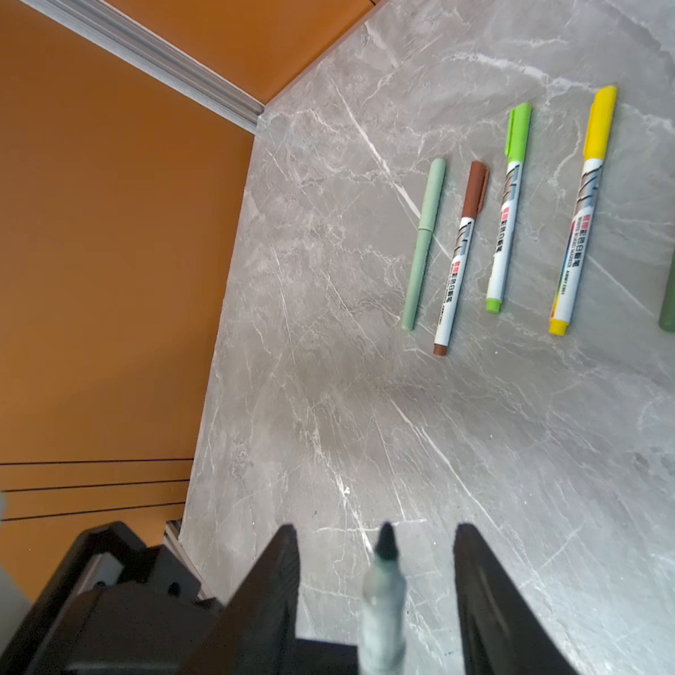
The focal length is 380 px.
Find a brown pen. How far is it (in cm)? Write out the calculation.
Position in the image: (480, 172)
Endpoints: (440, 355), (482, 163)
Size in pixels = sqrt((482 - 440)^2 + (355 - 163)^2) = 197 px
Physical size ≈ 14.0 cm
Distance = focal length * physical size / size in pixels = 380 * 14.0 / 197 = 27.0 cm
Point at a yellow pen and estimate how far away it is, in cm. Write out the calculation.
Position in the image: (599, 122)
Endpoints: (559, 335), (606, 86)
Size in pixels = sqrt((606 - 559)^2 + (335 - 86)^2) = 253 px
Physical size ≈ 14.3 cm
Distance = focal length * physical size / size in pixels = 380 * 14.3 / 253 = 21.5 cm
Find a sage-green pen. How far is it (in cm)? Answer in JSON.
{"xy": [427, 223], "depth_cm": 32.1}
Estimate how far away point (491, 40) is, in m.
0.316
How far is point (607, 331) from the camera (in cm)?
21.2
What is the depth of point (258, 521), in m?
0.449
